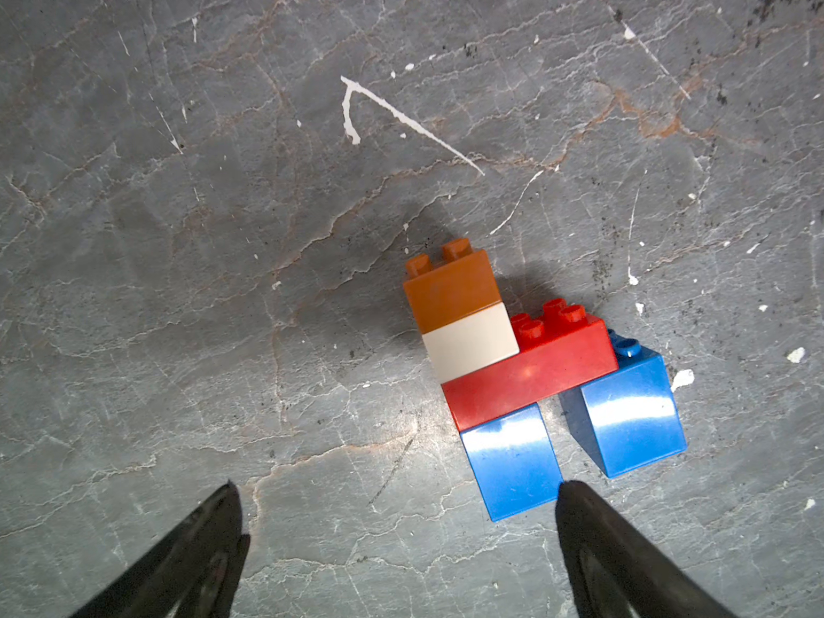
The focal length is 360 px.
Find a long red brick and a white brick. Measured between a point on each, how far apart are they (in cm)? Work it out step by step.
Long red brick: at (531, 372), depth ≈ 13.1 cm
White brick: at (470, 341), depth ≈ 13.0 cm
Gap in the image plane ≈ 2.5 cm
Depth gap = 13.1 - 13.0 = 0.1 cm
Total distance = sqrt(gap in the image plane^2 + depth gap^2) = sqrt(2.5^2 + 0.1^2) = 2.5 cm
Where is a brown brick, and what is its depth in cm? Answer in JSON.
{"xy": [449, 283], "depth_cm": 12.7}
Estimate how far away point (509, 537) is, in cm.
17.6
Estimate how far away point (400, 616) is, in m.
0.183
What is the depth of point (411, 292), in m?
0.128
